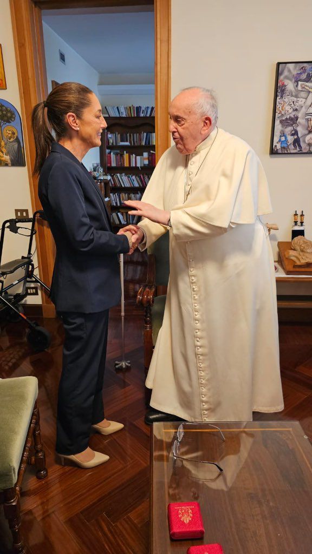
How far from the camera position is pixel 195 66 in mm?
3049

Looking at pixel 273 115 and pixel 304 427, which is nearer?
pixel 304 427

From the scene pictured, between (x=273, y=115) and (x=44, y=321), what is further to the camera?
(x=44, y=321)

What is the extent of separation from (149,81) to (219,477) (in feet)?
26.9

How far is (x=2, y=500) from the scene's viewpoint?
1351mm

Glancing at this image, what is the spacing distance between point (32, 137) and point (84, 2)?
1.12 m

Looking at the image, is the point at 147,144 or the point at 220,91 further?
the point at 147,144

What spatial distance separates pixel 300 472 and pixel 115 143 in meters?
7.35

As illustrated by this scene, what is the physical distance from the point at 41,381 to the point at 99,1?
2.91 meters

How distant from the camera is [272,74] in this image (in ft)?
9.98

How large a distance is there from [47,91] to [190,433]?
312 centimetres

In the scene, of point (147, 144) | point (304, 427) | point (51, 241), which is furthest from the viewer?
point (147, 144)

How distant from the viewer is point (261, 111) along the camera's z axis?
3.12m

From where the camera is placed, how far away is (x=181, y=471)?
1351 mm

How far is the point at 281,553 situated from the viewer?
41.7 inches

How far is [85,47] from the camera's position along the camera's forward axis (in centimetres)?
606

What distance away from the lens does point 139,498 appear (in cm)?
175

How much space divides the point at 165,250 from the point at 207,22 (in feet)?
5.95

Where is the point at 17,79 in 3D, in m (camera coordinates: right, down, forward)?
(-1.13, -1.60, 3.22)

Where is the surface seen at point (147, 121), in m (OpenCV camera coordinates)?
(-0.17, -3.03, 7.76)

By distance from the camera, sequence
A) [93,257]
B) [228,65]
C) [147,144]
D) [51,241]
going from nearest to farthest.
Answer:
[93,257]
[228,65]
[51,241]
[147,144]

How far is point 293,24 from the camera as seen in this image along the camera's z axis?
2939mm

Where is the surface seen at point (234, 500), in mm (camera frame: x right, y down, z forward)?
(243, 696, 1235)
